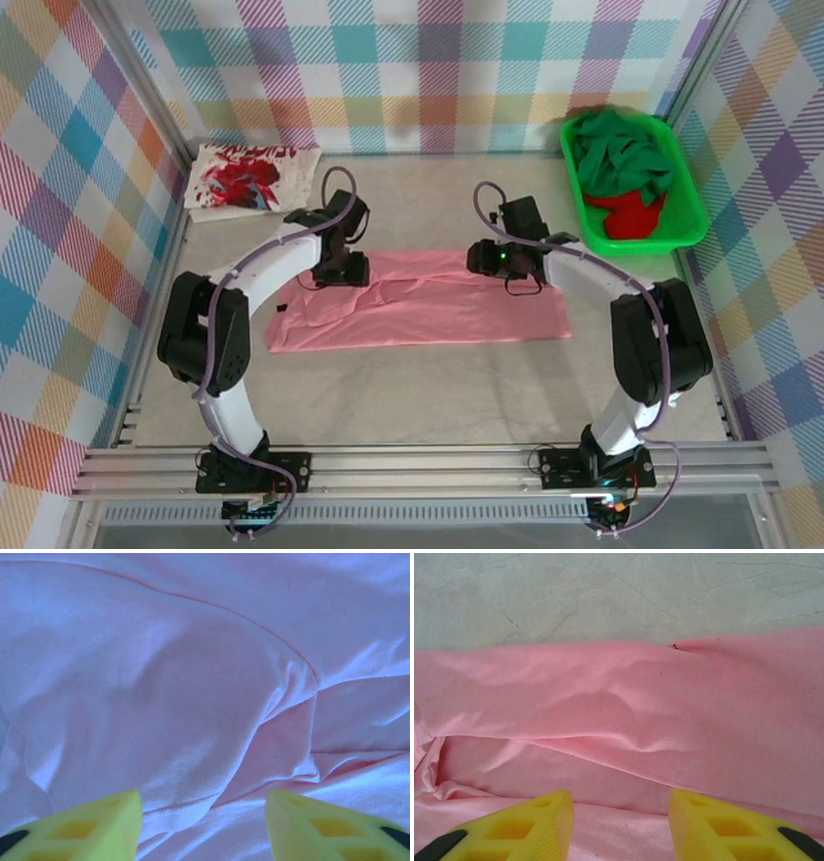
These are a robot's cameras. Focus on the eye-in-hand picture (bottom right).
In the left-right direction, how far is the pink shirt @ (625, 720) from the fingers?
0.5 cm to the right.

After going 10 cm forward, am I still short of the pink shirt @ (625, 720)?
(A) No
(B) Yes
A

